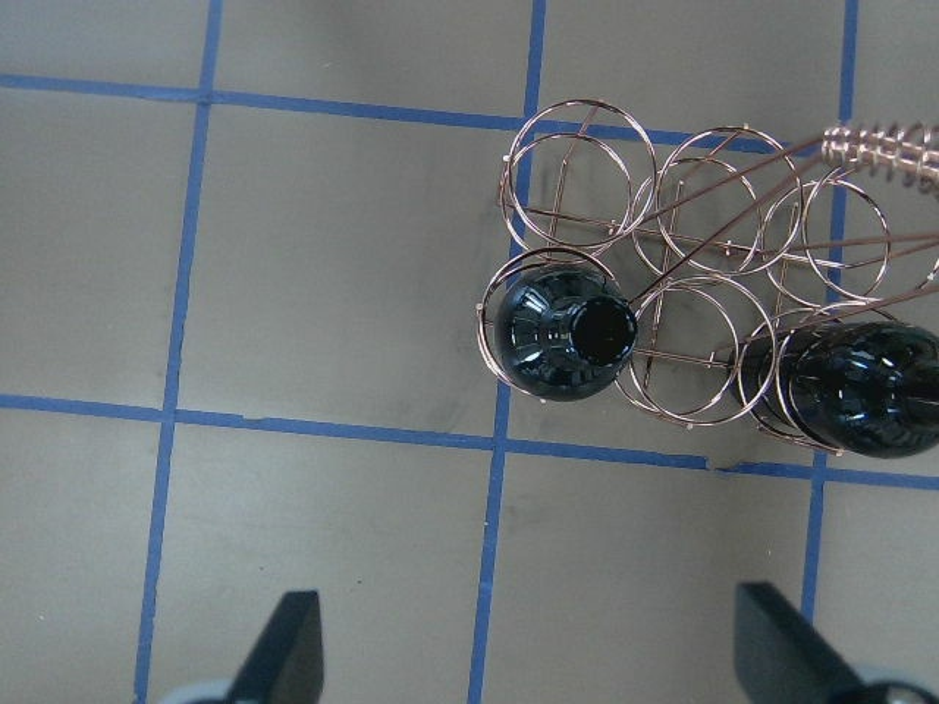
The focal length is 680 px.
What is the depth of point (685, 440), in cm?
50.0
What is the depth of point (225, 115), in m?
0.51
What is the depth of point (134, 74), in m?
0.51
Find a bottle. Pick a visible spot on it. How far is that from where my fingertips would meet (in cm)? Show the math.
Where the fingertips would meet: at (524, 602), depth ≈ 16.0 cm
Bottle: at (565, 329), depth ≈ 25.5 cm
Forward = object depth - fingertip depth = 25.5 - 16.0 = 9.5 cm
Right of the fingertips ≈ 2.2 cm
Down from the fingertips ≈ -6.7 cm
Straight-line distance = √(forward² + right² + down²) = √(9.5² + 2.2² + (-6.7)²) = 11.8 cm
